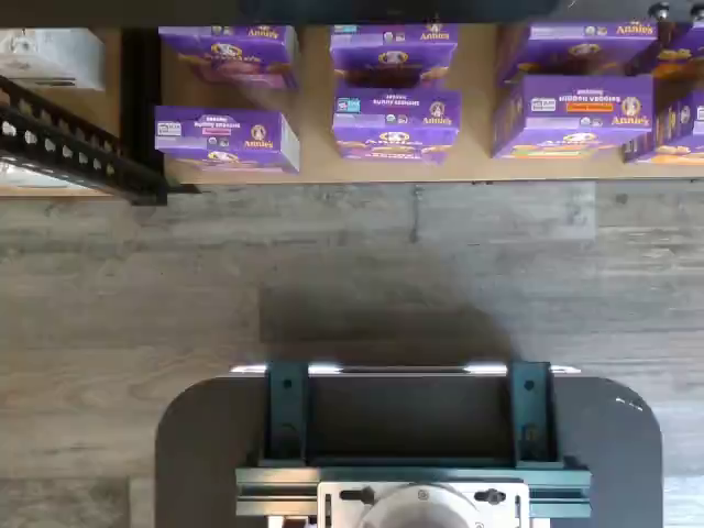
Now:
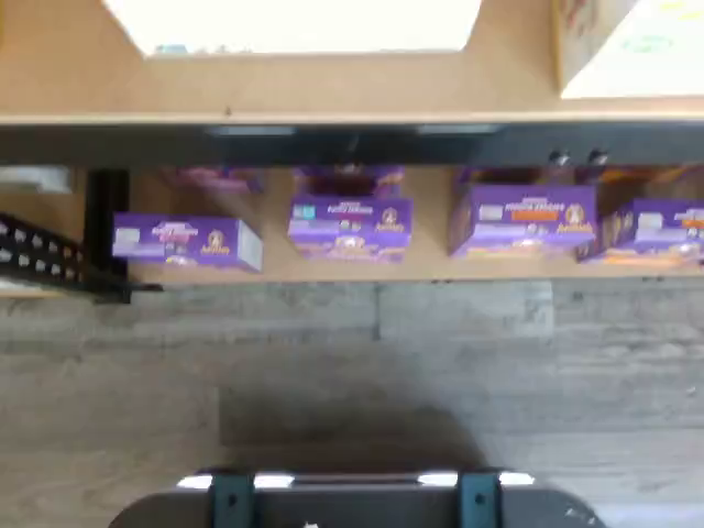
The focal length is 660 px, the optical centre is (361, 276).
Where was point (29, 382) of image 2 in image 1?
[71, 281]
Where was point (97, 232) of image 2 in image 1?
[133, 131]
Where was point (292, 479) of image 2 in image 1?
[342, 367]
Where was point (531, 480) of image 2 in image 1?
[578, 370]
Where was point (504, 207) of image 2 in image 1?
[557, 98]
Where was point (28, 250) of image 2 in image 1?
[70, 142]
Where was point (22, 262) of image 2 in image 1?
[66, 153]
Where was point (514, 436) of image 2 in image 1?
[550, 337]
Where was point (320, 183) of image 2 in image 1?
[359, 79]
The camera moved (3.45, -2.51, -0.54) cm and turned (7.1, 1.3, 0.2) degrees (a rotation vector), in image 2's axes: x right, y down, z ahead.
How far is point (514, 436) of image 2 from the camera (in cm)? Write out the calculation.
In image 1: (550, 337)
Lens distortion: small
Without the rotation = (550, 337) rotated by (-7.1, -1.3, -0.2) degrees = (538, 420)
Shift in x = 538 − 514 = 24 px
Pixels from centre = 538 − 361 = 177 px
Depth = (focal length × move right − pixels from centre × move ahead) ÷ shift = (660 × 3.45 − 177 × (-0.54)) ÷ 24 = (2277 − (-95.58)) ÷ 24 = 2372.58 ÷ 24 = 98.9 cm
